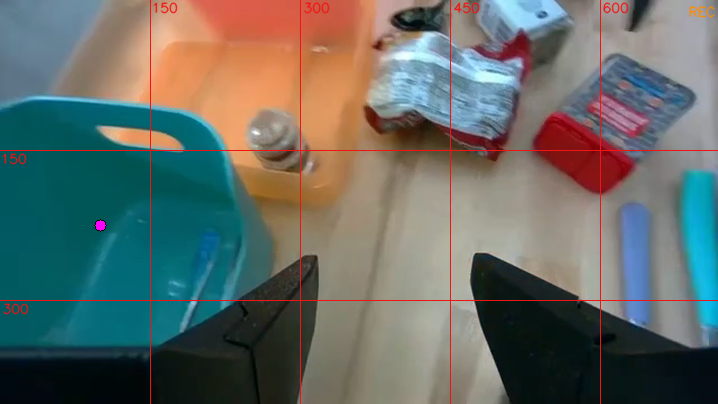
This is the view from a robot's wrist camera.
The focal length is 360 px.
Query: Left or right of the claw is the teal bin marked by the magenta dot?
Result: left
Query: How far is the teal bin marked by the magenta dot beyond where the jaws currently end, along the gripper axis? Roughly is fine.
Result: 19 centimeters
